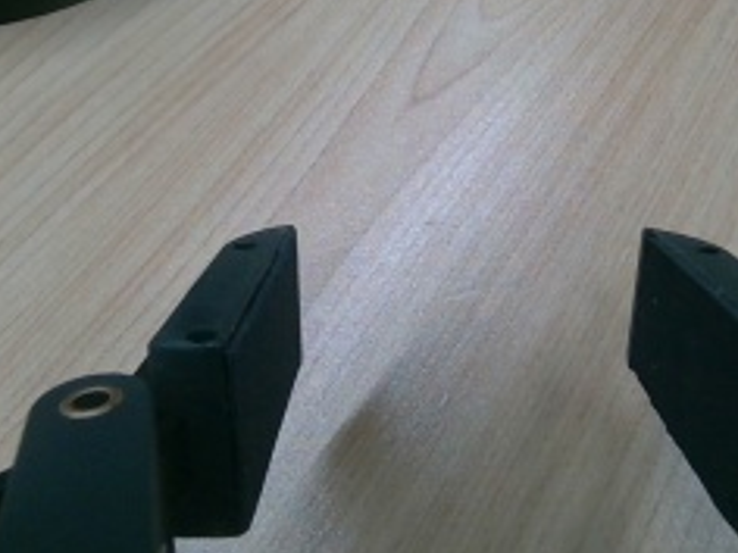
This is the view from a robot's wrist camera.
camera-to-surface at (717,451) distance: 0.076 metres.
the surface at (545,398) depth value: 0.116 metres.
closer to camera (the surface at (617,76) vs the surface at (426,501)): The surface at (426,501).
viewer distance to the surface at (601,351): 0.118 metres.
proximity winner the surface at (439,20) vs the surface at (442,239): The surface at (442,239).
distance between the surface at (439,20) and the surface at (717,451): 0.124 metres.
